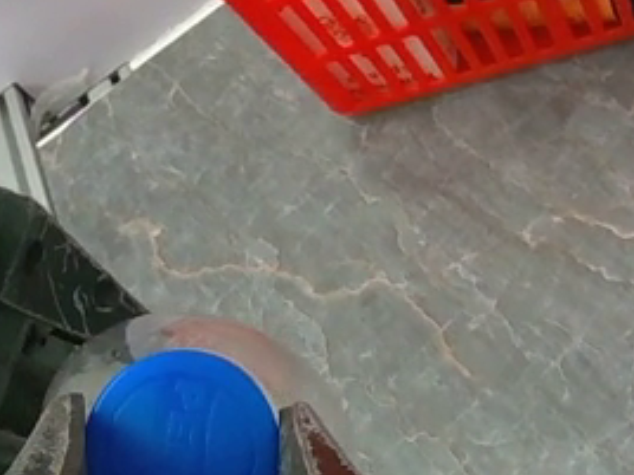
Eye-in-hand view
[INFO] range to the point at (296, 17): 48 cm
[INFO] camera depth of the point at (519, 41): 50 cm
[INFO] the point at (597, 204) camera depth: 46 cm
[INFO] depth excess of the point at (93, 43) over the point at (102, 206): 12 cm
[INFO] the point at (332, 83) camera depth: 52 cm
